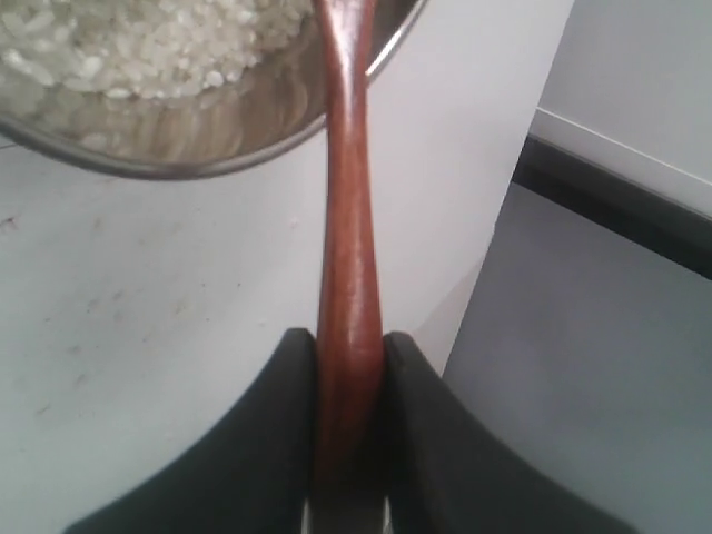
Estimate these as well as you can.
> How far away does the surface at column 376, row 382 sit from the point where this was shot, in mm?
101
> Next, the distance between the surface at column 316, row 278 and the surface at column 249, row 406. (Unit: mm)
246
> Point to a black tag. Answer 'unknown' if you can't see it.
unknown
